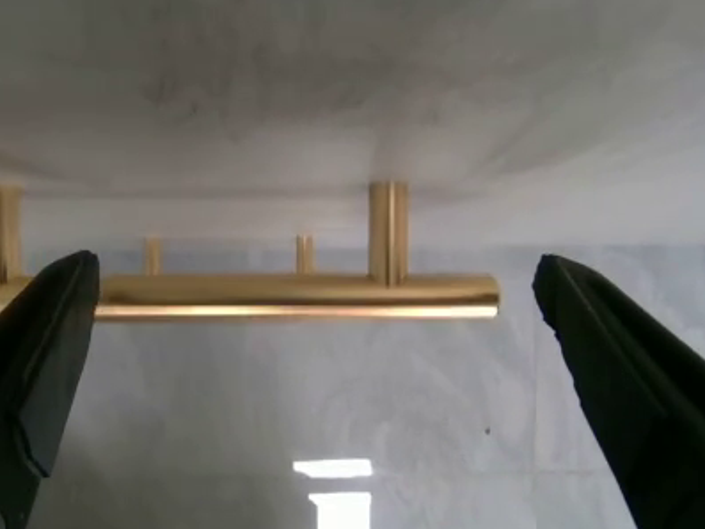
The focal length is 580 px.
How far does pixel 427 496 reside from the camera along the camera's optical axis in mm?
565

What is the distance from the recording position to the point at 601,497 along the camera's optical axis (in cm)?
60.9

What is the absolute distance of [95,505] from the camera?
1.671ft

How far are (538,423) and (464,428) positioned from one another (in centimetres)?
7.5

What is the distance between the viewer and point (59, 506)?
1.662ft

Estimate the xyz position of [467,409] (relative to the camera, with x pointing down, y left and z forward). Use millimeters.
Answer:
(139, -108, 570)

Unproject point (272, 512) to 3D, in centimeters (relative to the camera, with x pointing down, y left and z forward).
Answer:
(23.4, 7.6, 53.6)

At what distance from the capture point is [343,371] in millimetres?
545

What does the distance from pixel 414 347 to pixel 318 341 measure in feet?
0.299

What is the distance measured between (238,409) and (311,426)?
7.0 cm

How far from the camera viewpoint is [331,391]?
21.37 inches

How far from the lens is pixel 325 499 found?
54.9 cm

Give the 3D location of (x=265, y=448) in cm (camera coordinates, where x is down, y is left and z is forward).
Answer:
(17.2, 8.2, 53.1)

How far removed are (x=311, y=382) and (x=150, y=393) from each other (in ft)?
0.491

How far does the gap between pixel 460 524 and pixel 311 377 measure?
0.208 m

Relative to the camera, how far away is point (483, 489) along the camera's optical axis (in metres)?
0.575

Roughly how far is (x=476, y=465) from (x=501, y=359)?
0.106 m

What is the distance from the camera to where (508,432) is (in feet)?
1.898
